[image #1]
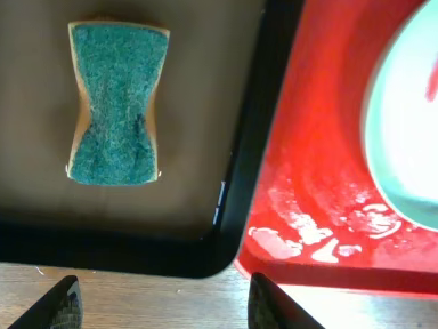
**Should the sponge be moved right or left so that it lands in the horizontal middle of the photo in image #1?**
right

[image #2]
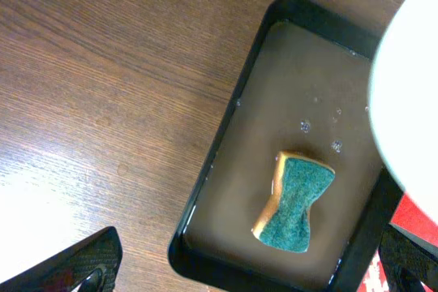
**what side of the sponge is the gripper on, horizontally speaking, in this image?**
left

